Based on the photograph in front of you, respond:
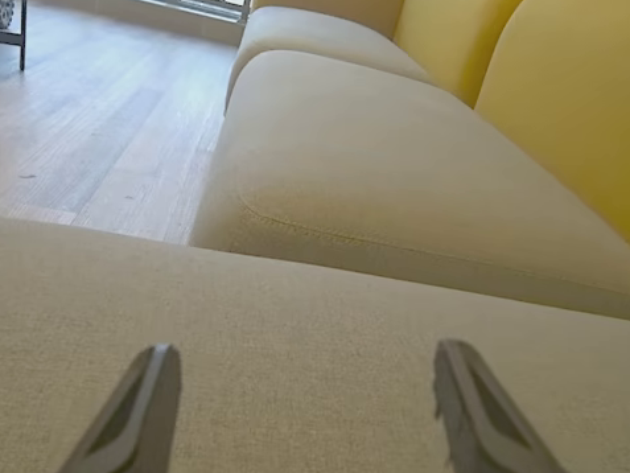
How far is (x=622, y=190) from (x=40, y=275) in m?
0.883

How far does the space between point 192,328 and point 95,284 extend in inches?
2.96

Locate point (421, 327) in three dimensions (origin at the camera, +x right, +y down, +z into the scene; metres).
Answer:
(0.072, 0.062, 0.435)

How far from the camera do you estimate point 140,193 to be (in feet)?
5.044

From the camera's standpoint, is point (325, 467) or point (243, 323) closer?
point (325, 467)

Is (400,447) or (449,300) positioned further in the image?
(449,300)

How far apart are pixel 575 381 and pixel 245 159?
0.526 meters

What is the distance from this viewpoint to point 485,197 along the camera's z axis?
83.2cm

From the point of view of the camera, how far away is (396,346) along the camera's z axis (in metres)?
0.395

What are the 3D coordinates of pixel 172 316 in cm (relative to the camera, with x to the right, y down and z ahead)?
(-8.4, 4.7, 37.6)

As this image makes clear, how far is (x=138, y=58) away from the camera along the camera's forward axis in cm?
292.0

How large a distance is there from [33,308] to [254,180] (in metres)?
0.416

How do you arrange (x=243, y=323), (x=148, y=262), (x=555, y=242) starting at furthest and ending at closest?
1. (x=555, y=242)
2. (x=148, y=262)
3. (x=243, y=323)

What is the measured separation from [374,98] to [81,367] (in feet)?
3.395

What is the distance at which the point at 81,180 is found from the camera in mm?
1530

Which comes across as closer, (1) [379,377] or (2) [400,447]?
(2) [400,447]

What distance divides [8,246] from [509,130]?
126.5 centimetres

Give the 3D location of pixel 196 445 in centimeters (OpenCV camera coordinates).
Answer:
(-5.3, 9.3, 27.9)

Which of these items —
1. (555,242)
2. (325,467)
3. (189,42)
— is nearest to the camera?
(325,467)

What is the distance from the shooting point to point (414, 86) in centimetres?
154.9

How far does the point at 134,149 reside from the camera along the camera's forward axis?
5.938 feet

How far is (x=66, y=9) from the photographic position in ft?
11.905

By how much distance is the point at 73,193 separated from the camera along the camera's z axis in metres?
1.448
